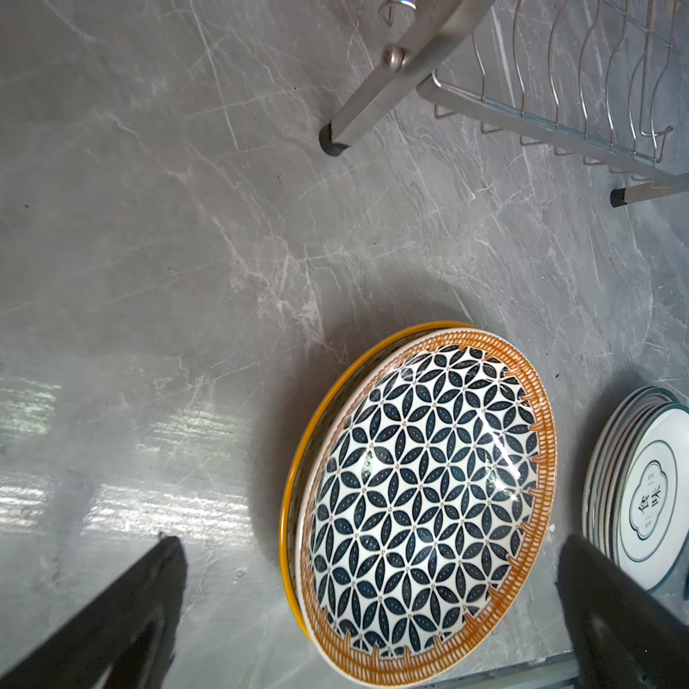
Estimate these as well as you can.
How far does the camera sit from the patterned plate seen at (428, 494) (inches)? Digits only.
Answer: 10.6
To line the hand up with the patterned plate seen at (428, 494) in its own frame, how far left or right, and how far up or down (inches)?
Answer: 1.6 to the right, 4.9 down
